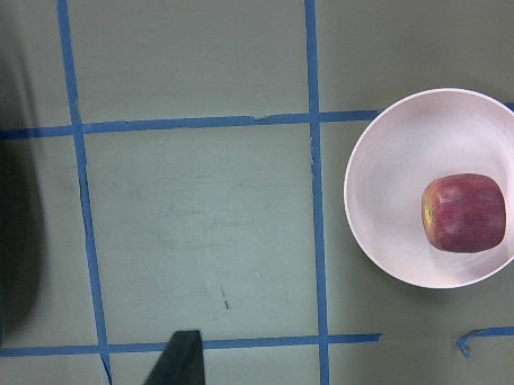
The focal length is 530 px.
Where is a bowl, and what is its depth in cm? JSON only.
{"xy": [440, 132], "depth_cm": 52.4}
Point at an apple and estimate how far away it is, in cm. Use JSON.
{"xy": [462, 205], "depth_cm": 46.4}
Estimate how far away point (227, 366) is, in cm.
57.0
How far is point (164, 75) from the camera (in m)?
0.517
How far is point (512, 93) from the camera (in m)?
0.521
